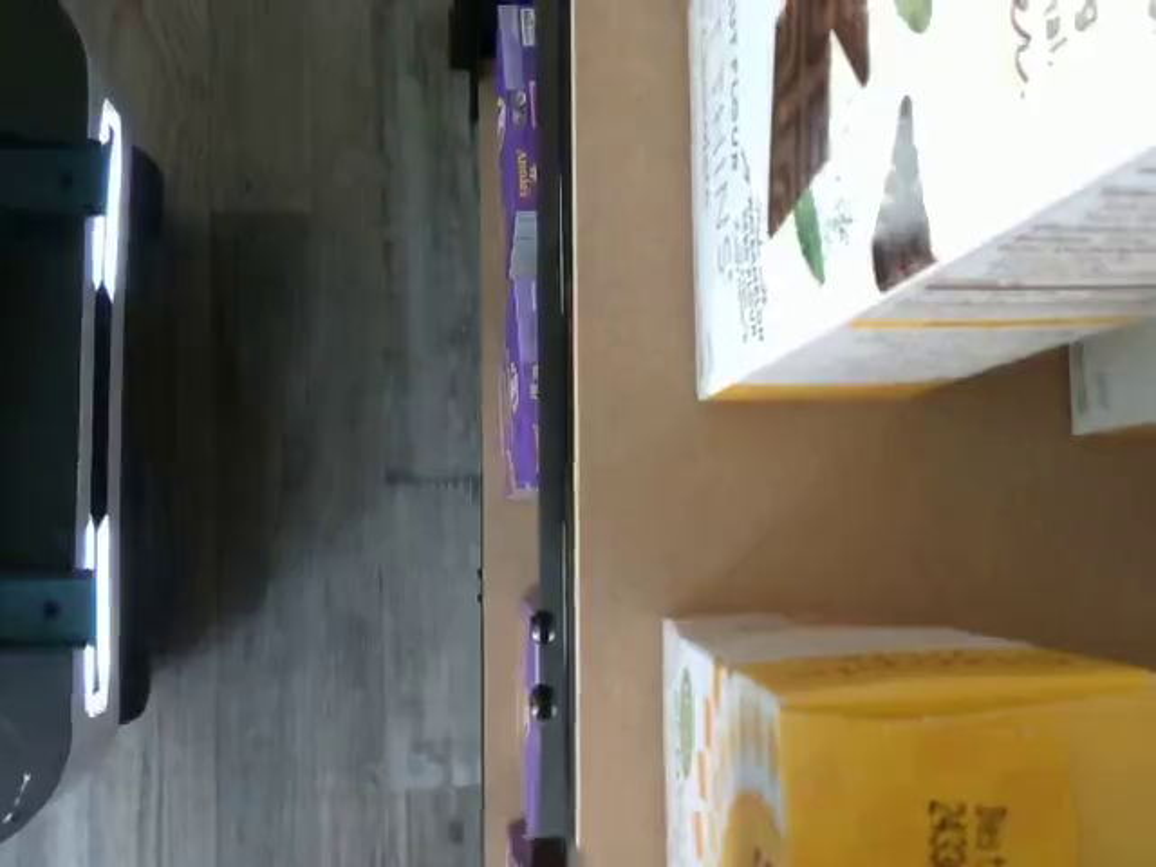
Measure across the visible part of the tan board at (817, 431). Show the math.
Physical size: about 12.2 cm
Edge pixels: (580, 433), (1068, 429)
Size in pixels = sqrt((1068 - 580)^2 + (433 - 429)^2) = 488 px
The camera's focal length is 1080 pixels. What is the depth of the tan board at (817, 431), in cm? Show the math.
Depth = focal length * physical size / size in pixels = 1080 * 12.2 / 488 = 27.0 cm
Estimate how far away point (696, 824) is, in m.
0.204
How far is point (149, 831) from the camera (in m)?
0.914
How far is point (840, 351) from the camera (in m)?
0.193
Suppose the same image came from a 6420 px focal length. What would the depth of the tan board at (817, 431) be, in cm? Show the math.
Depth = focal length * physical size / size in pixels = 6420 * 12.2 / 488 = 160.5 cm
